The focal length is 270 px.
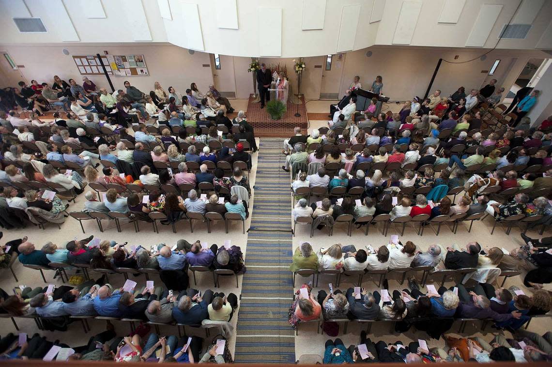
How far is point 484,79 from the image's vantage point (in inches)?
528

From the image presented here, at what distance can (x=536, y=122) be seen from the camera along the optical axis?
1094 centimetres

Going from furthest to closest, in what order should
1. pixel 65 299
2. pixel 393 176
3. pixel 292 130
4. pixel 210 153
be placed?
pixel 292 130 > pixel 210 153 > pixel 393 176 > pixel 65 299

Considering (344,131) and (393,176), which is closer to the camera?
(393,176)

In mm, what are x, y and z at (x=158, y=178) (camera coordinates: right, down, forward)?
(-3205, -126, 7297)

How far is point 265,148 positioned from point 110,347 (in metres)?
7.52

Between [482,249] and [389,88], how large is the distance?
10053mm

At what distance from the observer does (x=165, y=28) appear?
1027 centimetres

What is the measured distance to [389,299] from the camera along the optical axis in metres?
4.92

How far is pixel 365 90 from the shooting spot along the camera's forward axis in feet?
42.6

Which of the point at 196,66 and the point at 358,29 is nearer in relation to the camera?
the point at 358,29

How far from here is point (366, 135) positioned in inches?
358

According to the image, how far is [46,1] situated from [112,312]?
12.0 metres

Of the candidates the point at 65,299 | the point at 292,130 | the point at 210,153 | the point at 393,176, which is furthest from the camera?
the point at 292,130

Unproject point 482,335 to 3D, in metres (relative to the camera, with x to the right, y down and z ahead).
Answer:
(4.03, 2.97, 5.21)

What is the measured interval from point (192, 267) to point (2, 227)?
19.2 ft

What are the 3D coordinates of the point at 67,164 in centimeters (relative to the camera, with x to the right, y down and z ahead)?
(-625, -57, 802)

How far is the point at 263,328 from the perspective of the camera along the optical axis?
5238 mm

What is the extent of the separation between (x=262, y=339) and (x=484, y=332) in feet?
14.3

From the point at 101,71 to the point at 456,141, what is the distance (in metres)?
15.8

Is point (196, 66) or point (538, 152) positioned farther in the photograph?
point (196, 66)

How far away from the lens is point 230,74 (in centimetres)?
1344

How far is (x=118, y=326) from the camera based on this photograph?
5.22m
